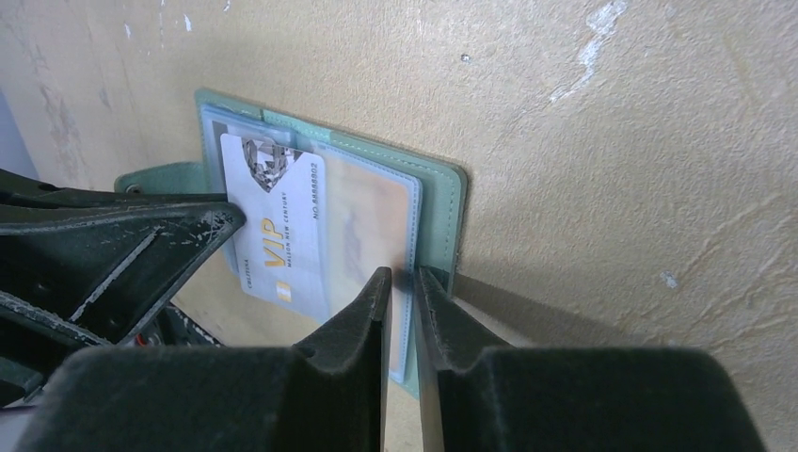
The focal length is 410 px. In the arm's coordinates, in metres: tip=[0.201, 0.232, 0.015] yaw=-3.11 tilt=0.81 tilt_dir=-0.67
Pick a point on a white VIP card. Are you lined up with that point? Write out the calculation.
White VIP card: at (275, 181)
Spot straight below the gripper: (409, 270)
Offset right in the picture ~ -0.067 m
Offset up in the picture ~ 0.024 m
Picture right, in the arm's axes = (cos(yaw), sin(yaw)) = (cos(-3.11), sin(-3.11)) = (-1.000, -0.032)
Picture up, in the arm's axes = (-sin(yaw), cos(yaw)) = (0.032, -1.000)
Move = offset right * picture right + offset up * picture up = -0.067 * (-1.000, -0.032) + 0.024 * (0.032, -1.000) = (0.068, -0.022) m
Goal = tip + move = (0.201, 0.232) + (0.068, -0.022) = (0.269, 0.210) m
Distance to move = sqrt(0.068**2 + (-0.022)**2) = 0.071 m
Lined up (within 0.02 m)? 0.071 >= 0.02, so no
